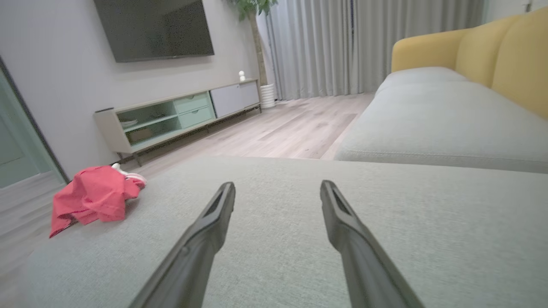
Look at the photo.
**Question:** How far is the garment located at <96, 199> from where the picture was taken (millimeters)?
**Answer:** ~389 millimeters.

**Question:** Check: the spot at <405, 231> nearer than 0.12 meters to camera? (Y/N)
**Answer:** N.

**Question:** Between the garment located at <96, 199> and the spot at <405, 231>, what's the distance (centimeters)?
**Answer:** ~50.7 centimeters.

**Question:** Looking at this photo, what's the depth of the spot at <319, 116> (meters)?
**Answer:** ~2.431 meters.

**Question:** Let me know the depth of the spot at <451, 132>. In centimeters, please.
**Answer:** ~52.5 centimeters.

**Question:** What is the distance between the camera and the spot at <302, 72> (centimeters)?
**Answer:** ~369.1 centimeters.

